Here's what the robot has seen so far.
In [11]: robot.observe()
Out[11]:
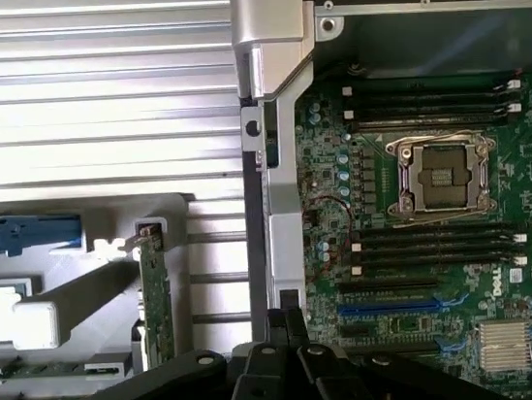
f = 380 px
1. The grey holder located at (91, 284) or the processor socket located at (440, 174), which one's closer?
Closer: the grey holder
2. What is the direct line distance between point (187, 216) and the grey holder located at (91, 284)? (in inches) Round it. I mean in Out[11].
About 4 inches apart.
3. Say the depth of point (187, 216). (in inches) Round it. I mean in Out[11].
Roughly 14 inches.
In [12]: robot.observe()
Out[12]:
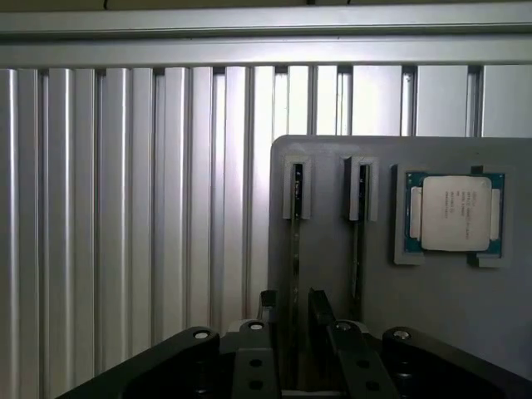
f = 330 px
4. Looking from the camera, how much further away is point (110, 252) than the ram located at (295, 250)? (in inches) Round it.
Just about 1 inch.
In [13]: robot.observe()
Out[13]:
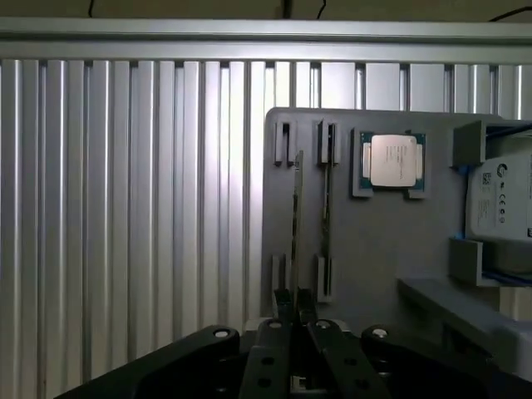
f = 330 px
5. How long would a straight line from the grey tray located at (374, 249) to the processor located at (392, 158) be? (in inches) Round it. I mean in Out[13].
My estimate is 3 inches.
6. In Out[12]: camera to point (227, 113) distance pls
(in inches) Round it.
It's roughly 8 inches from the lens.
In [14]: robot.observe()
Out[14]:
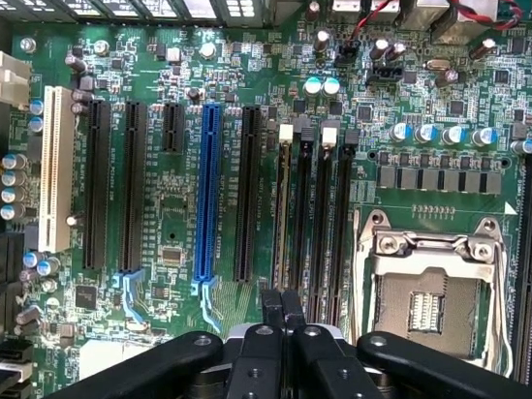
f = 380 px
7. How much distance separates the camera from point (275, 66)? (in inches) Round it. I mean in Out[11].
Depth: 8 inches.
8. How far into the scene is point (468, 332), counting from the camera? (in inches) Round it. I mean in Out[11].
About 14 inches from the camera.
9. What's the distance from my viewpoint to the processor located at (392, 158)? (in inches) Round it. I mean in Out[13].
Close to 10 inches.
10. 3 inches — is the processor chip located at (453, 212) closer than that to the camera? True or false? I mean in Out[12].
false
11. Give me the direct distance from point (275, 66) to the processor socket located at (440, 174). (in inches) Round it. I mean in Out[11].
It comes to 9 inches.
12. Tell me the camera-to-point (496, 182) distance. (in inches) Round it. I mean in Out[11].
14 inches from the camera.
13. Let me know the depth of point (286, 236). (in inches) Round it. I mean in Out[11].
Approximately 8 inches.
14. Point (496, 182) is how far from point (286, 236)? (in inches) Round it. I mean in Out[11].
10 inches or so.
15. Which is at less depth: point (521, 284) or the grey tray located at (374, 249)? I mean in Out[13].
It looks like point (521, 284) is nearer.
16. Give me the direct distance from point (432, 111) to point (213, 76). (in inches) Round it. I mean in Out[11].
Close to 8 inches.
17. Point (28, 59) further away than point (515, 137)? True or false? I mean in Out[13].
true
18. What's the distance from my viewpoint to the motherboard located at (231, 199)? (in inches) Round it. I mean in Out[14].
It's 8 inches away.
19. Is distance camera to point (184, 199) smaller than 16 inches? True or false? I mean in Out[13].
true
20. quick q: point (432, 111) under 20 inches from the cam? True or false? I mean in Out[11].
true
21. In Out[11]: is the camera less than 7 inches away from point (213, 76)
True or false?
false
